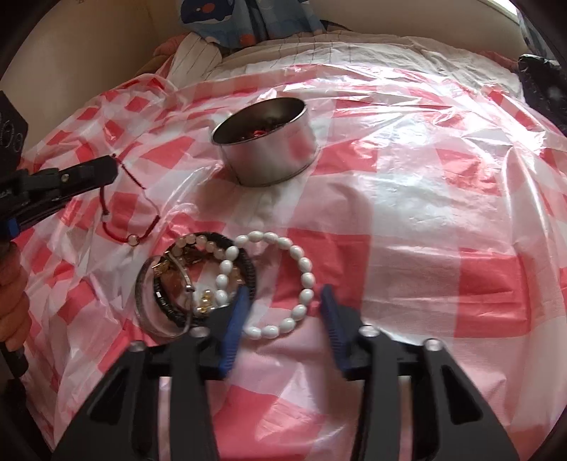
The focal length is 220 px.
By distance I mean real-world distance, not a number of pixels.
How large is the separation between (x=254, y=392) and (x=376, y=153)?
0.195 metres

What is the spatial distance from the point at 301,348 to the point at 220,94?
1.556 ft

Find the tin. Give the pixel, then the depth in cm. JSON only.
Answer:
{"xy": [269, 149], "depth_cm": 16.5}

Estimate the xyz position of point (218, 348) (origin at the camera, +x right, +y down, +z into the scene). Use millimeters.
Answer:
(-25, 42, 73)

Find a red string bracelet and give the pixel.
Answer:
(131, 227)

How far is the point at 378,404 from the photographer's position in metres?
0.043

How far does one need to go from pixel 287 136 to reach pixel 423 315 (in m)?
0.157

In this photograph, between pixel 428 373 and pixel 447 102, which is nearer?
pixel 428 373

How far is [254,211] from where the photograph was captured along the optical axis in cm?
17.2

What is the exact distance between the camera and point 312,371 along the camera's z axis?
0.312 feet

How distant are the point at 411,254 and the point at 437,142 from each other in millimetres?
136

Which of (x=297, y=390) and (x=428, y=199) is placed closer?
(x=297, y=390)

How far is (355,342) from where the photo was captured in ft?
0.242

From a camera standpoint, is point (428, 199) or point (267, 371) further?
point (428, 199)

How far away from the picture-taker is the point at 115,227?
17.8 centimetres

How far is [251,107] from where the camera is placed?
214 mm

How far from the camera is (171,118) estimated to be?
0.987 ft

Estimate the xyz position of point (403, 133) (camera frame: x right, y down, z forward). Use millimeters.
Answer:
(117, -103, 175)

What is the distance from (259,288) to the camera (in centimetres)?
13.0
